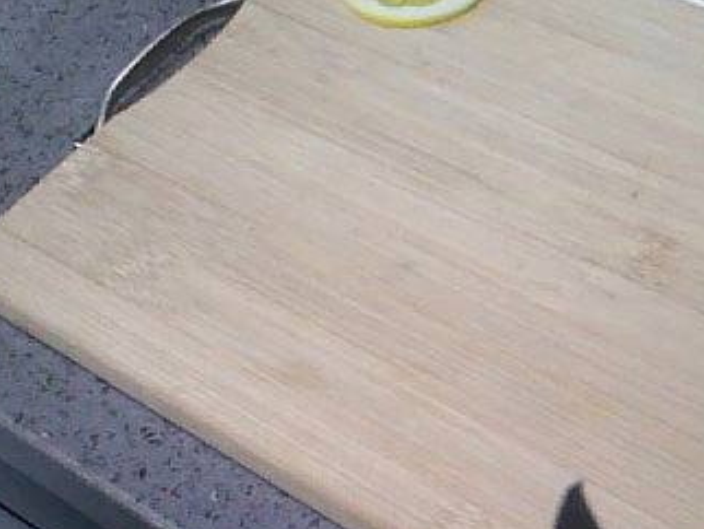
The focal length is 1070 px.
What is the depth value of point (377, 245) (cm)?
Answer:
34.2
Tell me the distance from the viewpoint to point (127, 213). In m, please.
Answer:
0.356
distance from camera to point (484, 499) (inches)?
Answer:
11.2
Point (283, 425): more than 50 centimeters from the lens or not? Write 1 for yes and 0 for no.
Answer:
0
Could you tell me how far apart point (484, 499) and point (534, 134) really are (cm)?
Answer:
13.8
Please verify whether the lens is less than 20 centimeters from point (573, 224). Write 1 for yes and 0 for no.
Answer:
0
